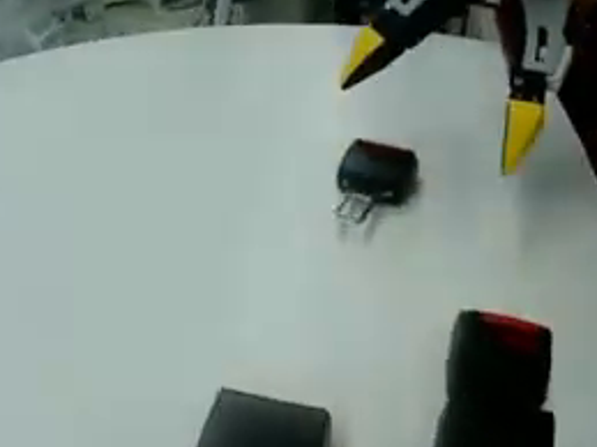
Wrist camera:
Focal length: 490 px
What's the camera's distance to the point at (266, 402)?
Answer: 18.8cm
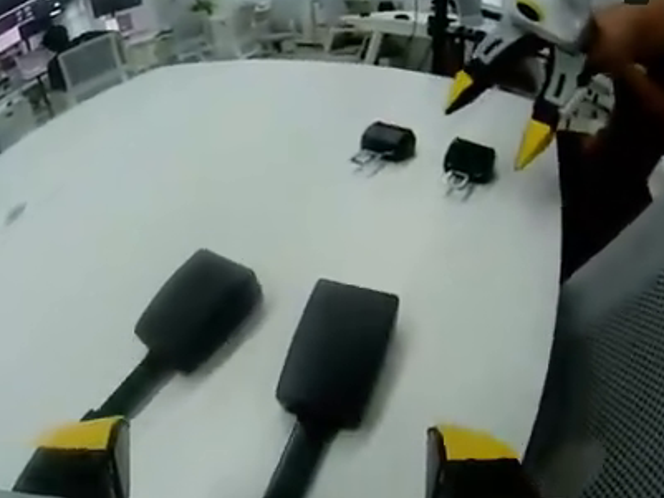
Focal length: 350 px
What's the camera's distance to the point at (476, 450)?
Answer: 8.6cm
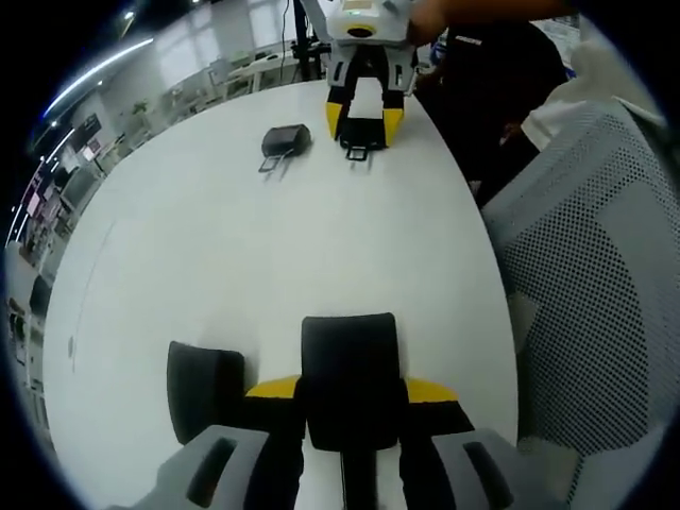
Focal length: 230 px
What's the camera's distance to the point at (533, 361)?
Answer: 11.8cm
